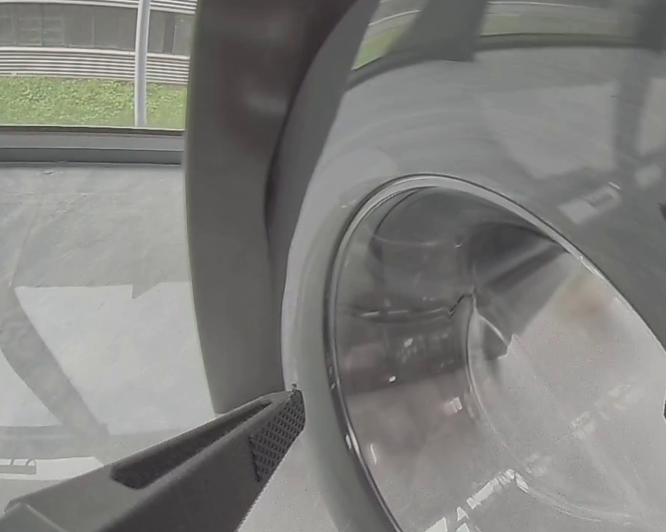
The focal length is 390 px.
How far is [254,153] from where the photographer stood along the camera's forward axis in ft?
0.99

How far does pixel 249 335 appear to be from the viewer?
48.2 cm

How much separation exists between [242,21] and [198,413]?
1.929 ft

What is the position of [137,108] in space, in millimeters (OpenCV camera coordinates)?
(-542, -386, 990)

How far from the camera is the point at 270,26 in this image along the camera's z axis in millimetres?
233

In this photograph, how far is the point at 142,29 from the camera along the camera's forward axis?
0.84 m

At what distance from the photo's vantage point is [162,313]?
75.4 centimetres

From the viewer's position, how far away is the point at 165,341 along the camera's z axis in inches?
28.26

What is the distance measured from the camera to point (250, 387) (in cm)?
58.6

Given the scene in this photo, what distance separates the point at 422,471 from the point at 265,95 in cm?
61.6

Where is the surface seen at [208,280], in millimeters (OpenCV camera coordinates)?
(-123, 16, 398)

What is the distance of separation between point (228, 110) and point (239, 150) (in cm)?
3.4

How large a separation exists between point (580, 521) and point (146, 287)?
0.92 m

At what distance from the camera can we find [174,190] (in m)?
0.98

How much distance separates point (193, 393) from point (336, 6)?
0.62 m

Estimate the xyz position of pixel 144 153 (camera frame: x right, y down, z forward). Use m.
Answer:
(-0.508, -0.273, 1.009)

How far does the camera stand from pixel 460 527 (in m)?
0.56
